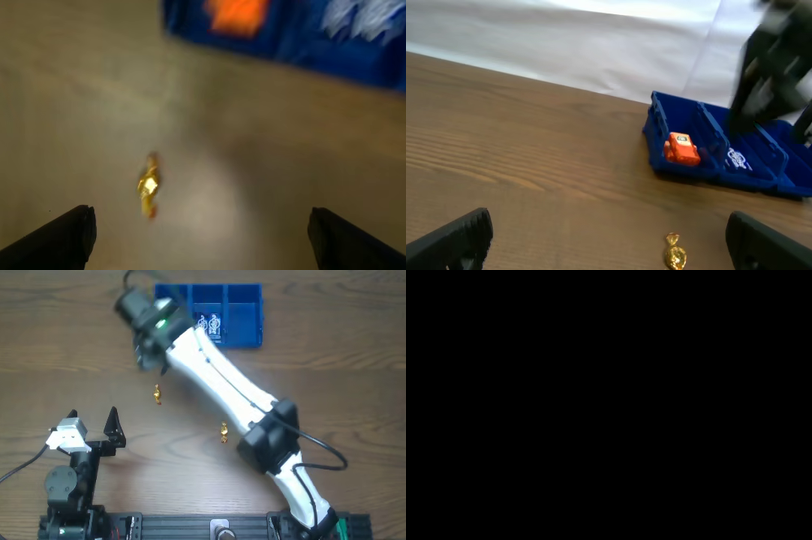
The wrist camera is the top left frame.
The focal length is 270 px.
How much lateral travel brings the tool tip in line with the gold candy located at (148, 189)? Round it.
2 in left
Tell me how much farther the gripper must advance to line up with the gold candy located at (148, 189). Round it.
5 in
